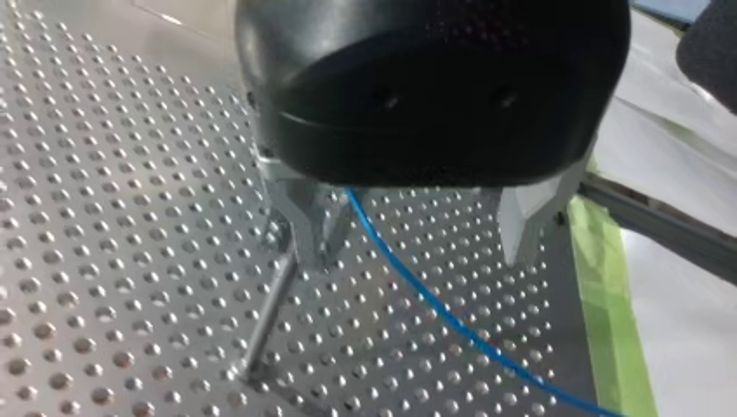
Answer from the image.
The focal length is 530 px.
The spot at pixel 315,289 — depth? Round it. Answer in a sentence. Along the camera's viewing axis, the spot at pixel 315,289 is 34 cm out.
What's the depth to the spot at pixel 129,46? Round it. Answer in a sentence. The camera sees the spot at pixel 129,46 at a depth of 42 cm.
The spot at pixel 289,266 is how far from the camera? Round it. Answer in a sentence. The photo places the spot at pixel 289,266 at a depth of 22 cm.
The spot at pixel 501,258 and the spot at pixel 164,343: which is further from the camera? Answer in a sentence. When the spot at pixel 501,258 and the spot at pixel 164,343 are compared by camera distance, the farther is the spot at pixel 501,258.
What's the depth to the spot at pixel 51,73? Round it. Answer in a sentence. The estimated depth of the spot at pixel 51,73 from the camera is 37 cm.
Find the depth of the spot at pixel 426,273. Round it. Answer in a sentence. The camera is separated from the spot at pixel 426,273 by 38 cm.
